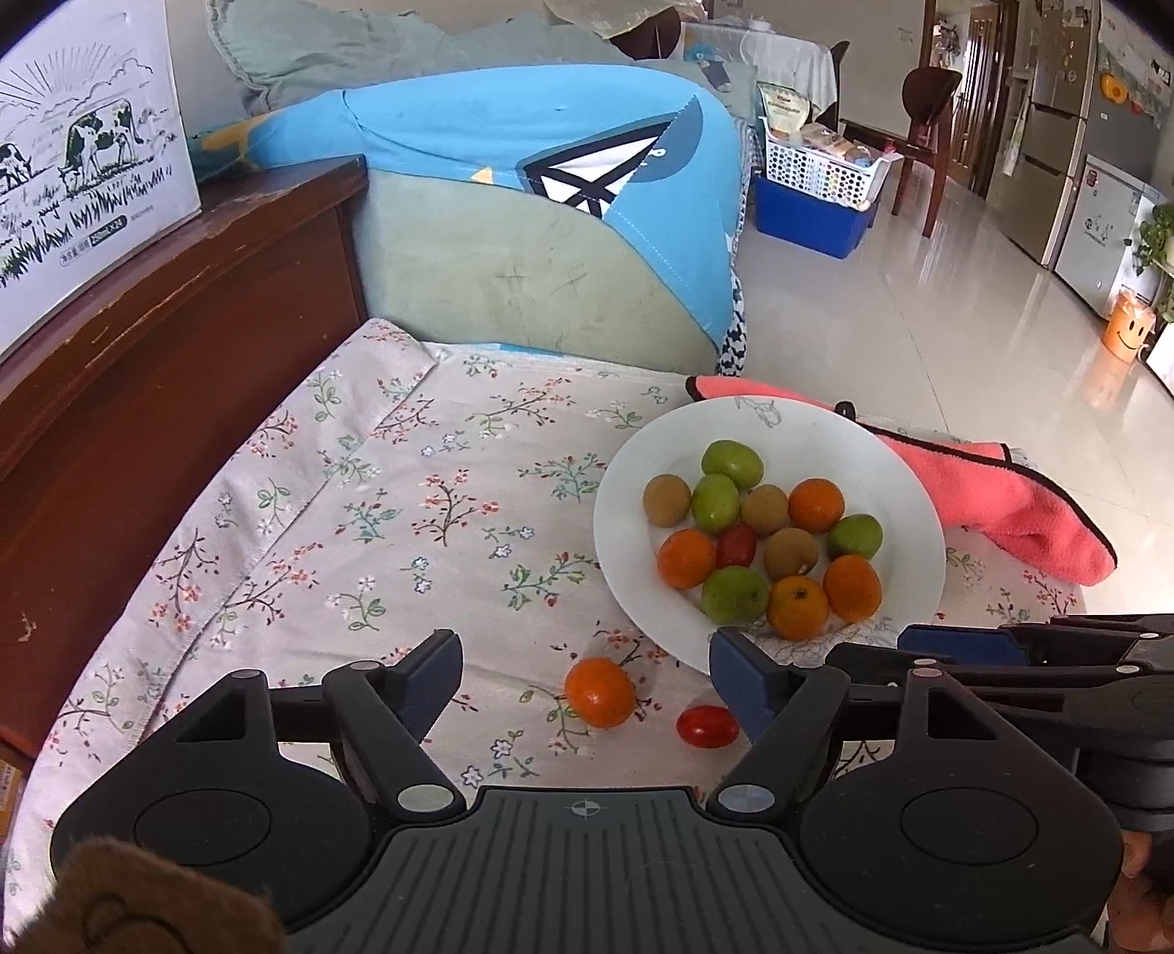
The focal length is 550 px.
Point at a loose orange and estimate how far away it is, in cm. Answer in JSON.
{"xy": [600, 692], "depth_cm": 21.8}
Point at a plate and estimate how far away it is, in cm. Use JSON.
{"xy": [909, 580], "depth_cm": 26.6}
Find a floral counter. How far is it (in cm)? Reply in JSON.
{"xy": [410, 514], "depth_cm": 32.5}
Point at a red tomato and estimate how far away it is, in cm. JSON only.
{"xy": [706, 726], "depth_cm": 21.7}
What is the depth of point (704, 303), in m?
0.400
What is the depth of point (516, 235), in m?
0.389
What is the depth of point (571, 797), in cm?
6.1
